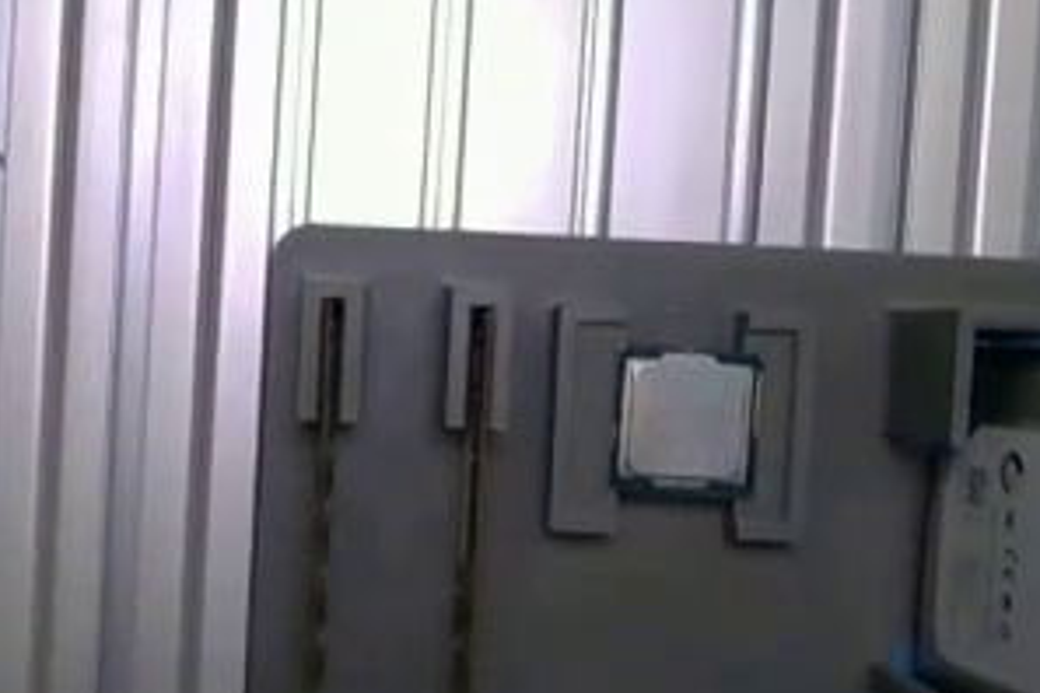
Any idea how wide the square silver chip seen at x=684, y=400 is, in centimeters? About 3.2 cm.
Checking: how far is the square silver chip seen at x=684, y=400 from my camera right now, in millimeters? Depth: 343 mm.
